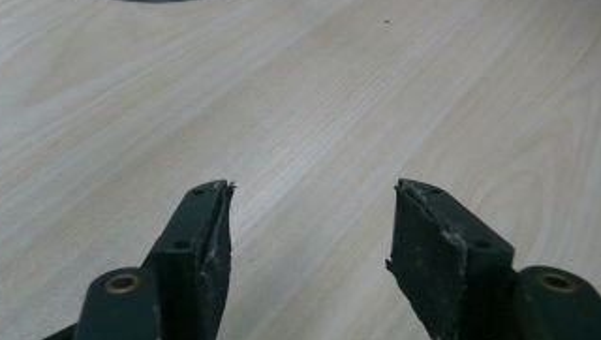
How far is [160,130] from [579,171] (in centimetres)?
19.6

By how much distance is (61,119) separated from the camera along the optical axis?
0.531 feet

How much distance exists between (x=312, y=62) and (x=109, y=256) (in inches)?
5.06

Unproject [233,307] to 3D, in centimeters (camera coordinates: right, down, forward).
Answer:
(-2.3, 4.7, 13.8)

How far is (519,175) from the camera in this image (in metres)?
0.19

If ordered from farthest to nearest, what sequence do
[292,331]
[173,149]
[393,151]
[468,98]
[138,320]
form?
[468,98] → [393,151] → [173,149] → [292,331] → [138,320]

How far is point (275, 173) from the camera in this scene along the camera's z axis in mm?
168

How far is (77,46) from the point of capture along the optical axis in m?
0.18

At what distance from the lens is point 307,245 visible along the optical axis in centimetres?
15.5

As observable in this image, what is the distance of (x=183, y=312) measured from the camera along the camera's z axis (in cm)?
7.3

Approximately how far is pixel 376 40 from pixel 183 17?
0.332ft

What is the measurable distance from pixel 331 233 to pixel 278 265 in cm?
2.5

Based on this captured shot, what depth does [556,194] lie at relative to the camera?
7.53 inches

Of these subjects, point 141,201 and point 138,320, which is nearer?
point 138,320

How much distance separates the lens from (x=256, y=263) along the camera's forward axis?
5.81 inches

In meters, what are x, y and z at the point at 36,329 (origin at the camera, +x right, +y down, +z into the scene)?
(-0.084, 0.051, 0.123)

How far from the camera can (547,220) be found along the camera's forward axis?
0.18 m

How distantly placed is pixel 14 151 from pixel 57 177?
0.02m

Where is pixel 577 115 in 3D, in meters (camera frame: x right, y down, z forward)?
(0.145, -0.028, 0.222)

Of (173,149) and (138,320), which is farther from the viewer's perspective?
(173,149)

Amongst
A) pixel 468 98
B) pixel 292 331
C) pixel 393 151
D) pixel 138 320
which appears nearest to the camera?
pixel 138 320

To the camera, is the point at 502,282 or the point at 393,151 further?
the point at 393,151

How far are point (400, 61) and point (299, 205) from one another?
0.10m
